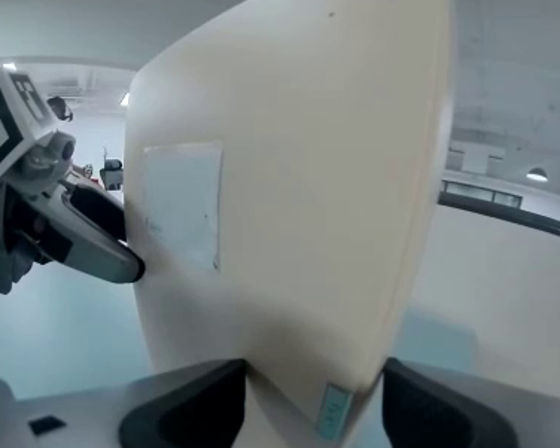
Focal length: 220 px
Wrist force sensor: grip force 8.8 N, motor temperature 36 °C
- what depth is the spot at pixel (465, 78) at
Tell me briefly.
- 274.6 centimeters or so.
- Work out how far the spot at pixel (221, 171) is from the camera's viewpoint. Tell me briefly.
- The camera is 9.7 centimeters from the spot at pixel (221, 171).
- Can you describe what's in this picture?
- A wrist camera looks at a large cream-coloured object with a pale rectangular sheet on its side, held near dark gripper fingers in a bright indoor room, with another robot gripper at the left.
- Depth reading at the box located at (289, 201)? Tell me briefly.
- About 7.5 centimeters.
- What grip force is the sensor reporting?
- 8.8 N
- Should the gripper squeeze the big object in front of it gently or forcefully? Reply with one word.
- Gently
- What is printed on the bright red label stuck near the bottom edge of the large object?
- The label near the bottom edge is blue-green, not red, and its writing is too blurry to read.
